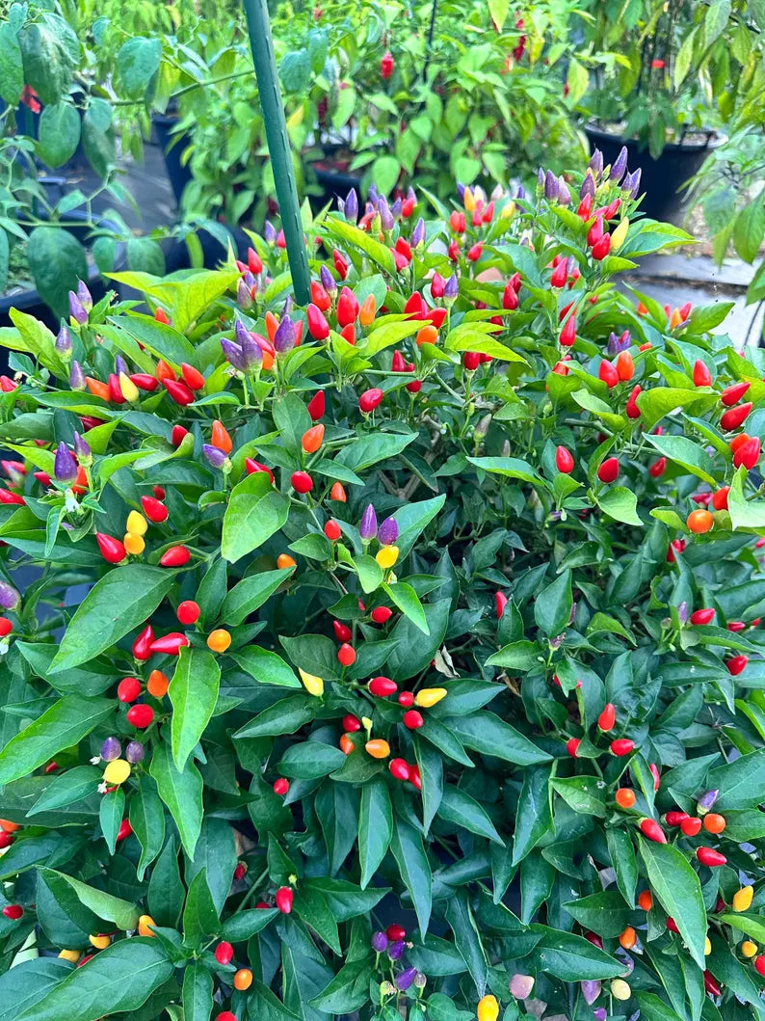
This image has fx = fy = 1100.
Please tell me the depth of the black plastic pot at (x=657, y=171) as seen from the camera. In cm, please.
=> 254.1
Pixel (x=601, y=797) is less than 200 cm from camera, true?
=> yes
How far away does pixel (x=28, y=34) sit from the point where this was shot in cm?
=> 118.2
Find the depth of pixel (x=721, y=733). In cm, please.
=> 99.9
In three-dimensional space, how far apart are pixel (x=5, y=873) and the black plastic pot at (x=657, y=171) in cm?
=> 215.1
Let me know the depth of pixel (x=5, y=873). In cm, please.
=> 96.0
